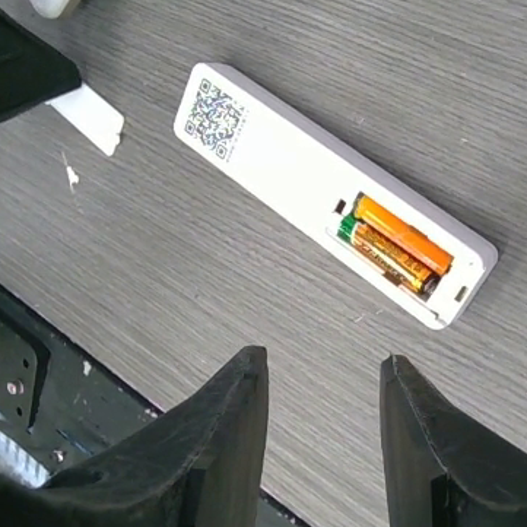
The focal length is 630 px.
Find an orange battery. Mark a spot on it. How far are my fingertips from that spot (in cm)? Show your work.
Where the fingertips would meet: pixel (321, 366), depth ≈ 14.9 cm
Orange battery: pixel (384, 222), depth ≈ 23.9 cm
Forward = object depth - fingertip depth = 23.9 - 14.9 = 9.0 cm
Right of the fingertips ≈ 2.2 cm
Down from the fingertips ≈ -4.4 cm
Distance = sqrt(forward^2 + right^2 + down^2) = sqrt(9.0^2 + 2.2^2 + (-4.4)^2) = 10.3 cm
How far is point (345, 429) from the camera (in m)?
0.296
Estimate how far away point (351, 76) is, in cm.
25.3
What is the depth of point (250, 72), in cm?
27.7
